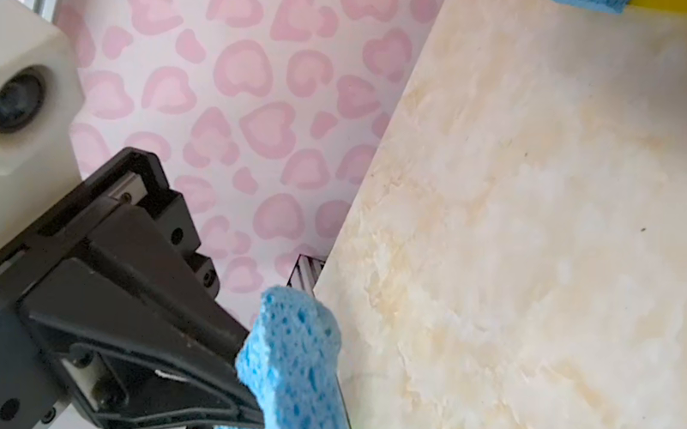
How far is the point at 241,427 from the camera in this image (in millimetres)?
177

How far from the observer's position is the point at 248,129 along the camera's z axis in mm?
730

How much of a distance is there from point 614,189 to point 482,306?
0.126 meters

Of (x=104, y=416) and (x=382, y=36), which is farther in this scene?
(x=382, y=36)

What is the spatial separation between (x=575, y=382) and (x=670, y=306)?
0.068 metres

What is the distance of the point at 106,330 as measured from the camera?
0.166 metres

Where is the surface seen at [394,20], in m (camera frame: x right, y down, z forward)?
(0.062, -0.225, 0.710)

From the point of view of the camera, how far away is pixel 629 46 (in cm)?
36.0

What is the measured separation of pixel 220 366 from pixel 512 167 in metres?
0.323

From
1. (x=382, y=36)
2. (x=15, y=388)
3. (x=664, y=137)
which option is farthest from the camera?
(x=382, y=36)

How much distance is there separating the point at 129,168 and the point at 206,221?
56.8cm

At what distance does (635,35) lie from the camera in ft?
1.169

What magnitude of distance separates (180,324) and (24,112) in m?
0.071

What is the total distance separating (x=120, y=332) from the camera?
0.166 meters

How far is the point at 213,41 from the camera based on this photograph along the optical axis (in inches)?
26.68

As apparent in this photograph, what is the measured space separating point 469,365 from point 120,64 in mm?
507

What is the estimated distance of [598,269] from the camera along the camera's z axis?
336 millimetres

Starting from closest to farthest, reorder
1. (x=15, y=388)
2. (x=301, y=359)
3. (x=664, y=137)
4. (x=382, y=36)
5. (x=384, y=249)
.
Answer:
(x=301, y=359) → (x=15, y=388) → (x=664, y=137) → (x=384, y=249) → (x=382, y=36)

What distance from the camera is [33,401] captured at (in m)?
0.190

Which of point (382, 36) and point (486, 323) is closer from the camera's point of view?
point (486, 323)

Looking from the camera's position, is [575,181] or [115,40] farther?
[115,40]

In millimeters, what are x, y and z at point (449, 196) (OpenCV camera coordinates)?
(92, -15, 502)

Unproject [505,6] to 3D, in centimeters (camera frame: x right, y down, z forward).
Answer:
(14.1, -17.0, 50.3)
